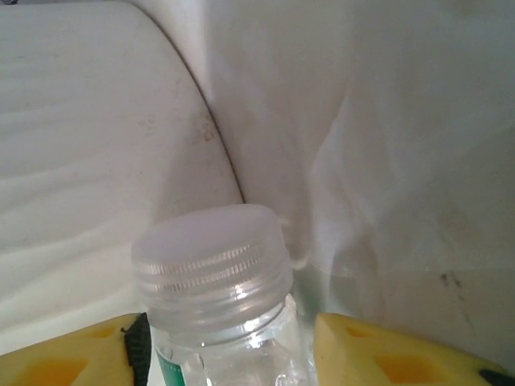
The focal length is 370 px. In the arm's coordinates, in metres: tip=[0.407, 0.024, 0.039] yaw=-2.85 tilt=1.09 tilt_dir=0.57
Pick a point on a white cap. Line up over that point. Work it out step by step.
White cap: pixel (213, 269)
Going straight down, the gripper lands at: (232, 331)
Offset right in the image ≈ -0.006 m
Offset up in the image ≈ 0.019 m
Image right, in the arm's axes = (cos(yaw), sin(yaw)) = (cos(-2.85), sin(-2.85)) = (-0.958, -0.287)
Image up, in the arm's axes = (-sin(yaw), cos(yaw)) = (0.287, -0.958)
Move = offset right · image right + offset up · image up = -0.006 · (-0.958, -0.287) + 0.019 · (0.287, -0.958) = (0.011, -0.016) m
Goal = tip + move = (0.407, 0.024) + (0.011, -0.016) = (0.418, 0.008) m
Length of the move = √(0.011² + (-0.016)²) = 0.019 m
Lined up already (within 0.02 m)? 0.019 < 0.02, so yes
